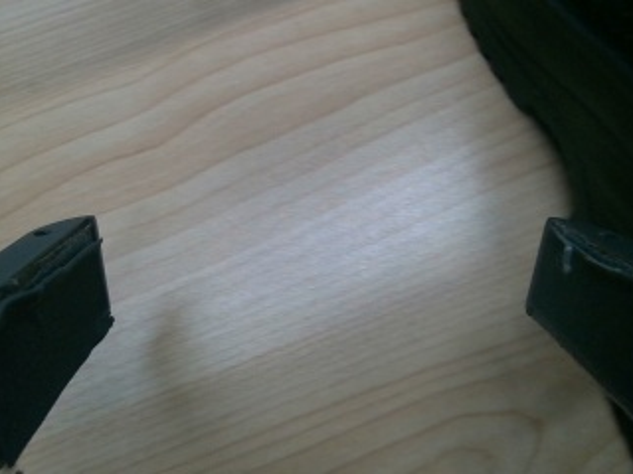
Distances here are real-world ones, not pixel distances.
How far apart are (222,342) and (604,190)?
0.324 ft

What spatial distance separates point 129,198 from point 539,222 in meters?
0.117

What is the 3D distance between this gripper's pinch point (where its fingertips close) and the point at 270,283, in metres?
0.019

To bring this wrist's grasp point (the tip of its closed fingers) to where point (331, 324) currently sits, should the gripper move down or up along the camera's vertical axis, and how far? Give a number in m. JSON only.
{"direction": "down", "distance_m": 0.021}

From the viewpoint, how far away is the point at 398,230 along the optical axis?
121 millimetres

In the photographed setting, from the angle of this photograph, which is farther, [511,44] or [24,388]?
[511,44]

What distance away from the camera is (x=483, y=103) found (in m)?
0.137

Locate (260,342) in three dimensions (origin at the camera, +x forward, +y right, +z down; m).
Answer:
(0.109, -0.015, 0.027)

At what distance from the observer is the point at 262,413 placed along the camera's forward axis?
4.06 inches

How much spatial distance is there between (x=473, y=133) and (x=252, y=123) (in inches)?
2.67

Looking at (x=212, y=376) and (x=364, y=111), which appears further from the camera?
(x=364, y=111)

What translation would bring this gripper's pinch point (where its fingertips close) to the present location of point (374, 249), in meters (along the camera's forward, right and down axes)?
(0.007, 0.013, 0.001)

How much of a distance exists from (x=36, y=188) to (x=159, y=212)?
0.130ft

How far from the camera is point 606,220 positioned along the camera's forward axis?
0.335 ft

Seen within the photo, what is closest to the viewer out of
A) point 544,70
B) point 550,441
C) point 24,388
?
point 24,388

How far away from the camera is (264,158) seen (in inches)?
5.07

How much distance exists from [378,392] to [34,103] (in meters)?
0.139

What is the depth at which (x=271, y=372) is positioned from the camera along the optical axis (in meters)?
0.107

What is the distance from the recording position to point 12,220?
0.120 metres

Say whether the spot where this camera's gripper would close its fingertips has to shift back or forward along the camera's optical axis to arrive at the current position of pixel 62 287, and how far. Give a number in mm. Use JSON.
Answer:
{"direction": "back", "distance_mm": 40}

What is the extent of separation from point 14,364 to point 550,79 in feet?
0.459

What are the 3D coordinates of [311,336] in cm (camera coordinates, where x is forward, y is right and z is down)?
(11.0, -0.1, 2.6)

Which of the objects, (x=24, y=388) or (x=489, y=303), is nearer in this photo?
(x=24, y=388)

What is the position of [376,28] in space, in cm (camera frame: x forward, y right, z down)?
(14.8, 2.0, -7.1)

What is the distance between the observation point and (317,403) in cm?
10.4

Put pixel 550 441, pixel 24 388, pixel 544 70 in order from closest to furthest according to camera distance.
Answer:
pixel 24 388, pixel 550 441, pixel 544 70

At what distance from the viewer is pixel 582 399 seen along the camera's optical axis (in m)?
0.106
